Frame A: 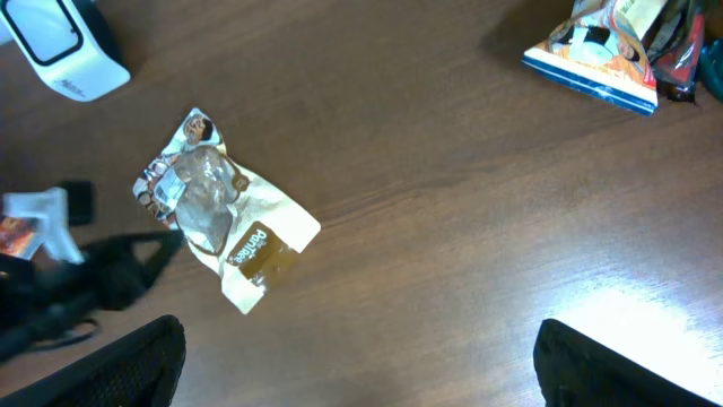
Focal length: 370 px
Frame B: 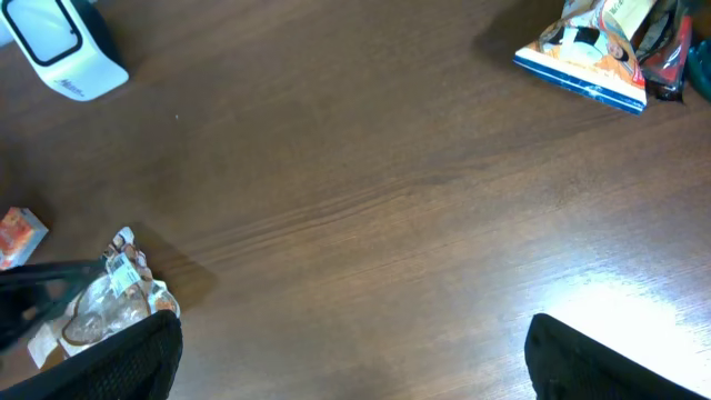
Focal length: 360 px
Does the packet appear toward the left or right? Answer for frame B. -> right
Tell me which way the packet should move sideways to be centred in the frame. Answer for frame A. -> right
